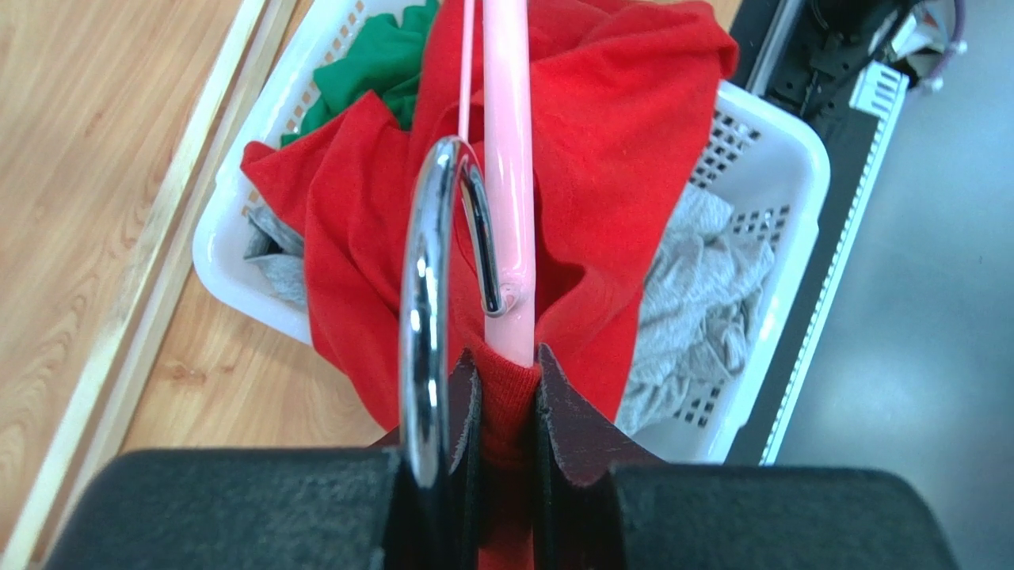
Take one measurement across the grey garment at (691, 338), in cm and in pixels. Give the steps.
Actual size ≈ 15.3 cm
Edges: (671, 417), (727, 202)
Apparent size = √((727 - 671)² + (417 - 202)²) = 222 px
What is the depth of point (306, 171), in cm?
30.1
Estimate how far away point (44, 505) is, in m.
0.333
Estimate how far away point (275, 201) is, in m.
0.298
